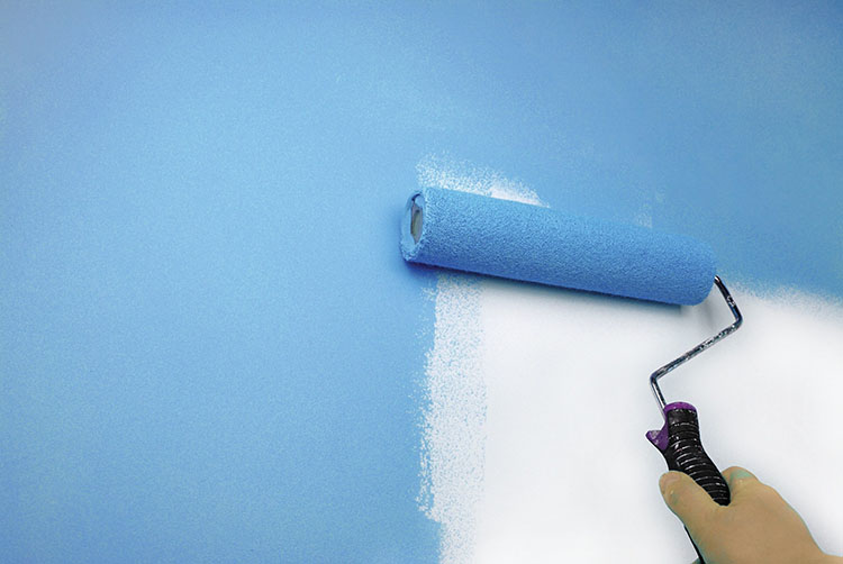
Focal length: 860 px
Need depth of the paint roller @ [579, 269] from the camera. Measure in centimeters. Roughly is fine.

roughly 64 centimeters

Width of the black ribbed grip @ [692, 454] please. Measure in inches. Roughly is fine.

roughly 1 inch

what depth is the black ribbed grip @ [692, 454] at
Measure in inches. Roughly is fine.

roughly 22 inches

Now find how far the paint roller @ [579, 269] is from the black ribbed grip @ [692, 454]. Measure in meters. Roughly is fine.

roughly 0.16 meters

